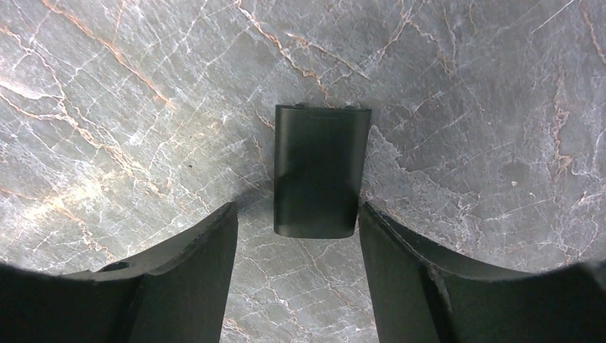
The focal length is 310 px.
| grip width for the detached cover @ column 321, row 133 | 3.9 cm. |
